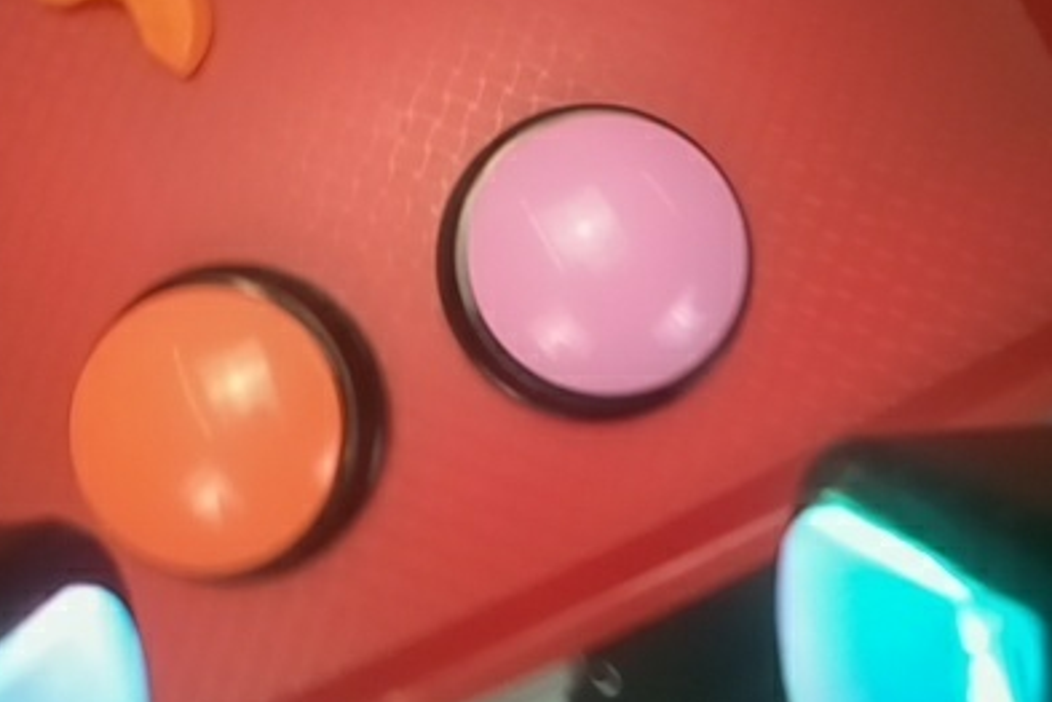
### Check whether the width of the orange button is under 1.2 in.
no

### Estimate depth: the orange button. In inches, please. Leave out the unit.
9.0

